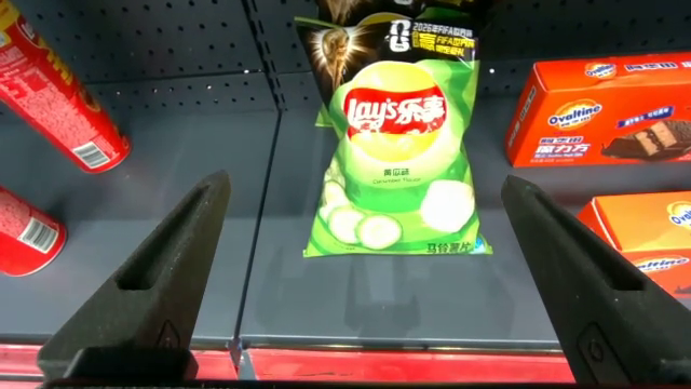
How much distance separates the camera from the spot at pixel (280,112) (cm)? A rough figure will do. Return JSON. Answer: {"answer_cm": 46}
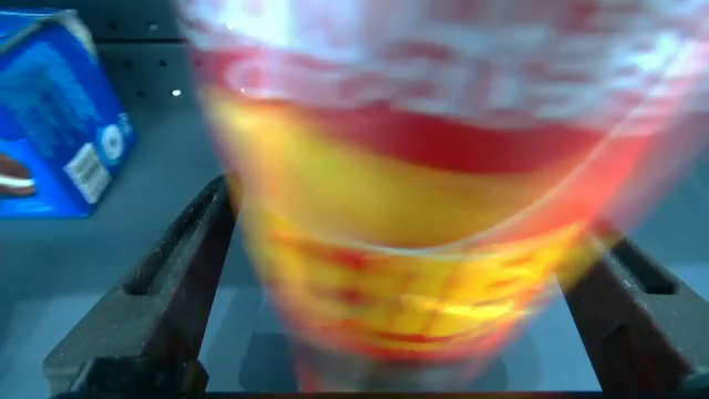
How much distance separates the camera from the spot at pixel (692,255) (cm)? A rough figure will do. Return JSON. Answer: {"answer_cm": 22}
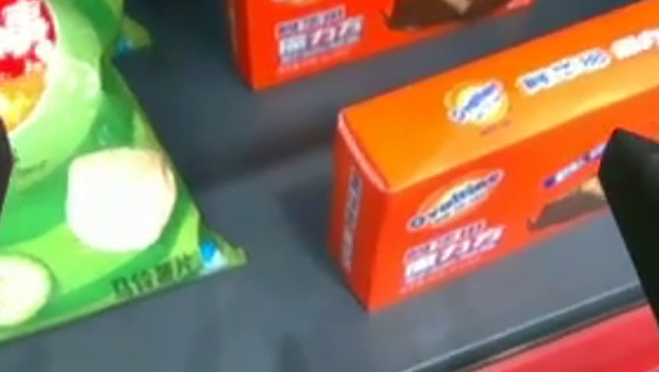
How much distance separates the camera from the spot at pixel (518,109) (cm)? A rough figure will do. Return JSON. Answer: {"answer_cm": 29}
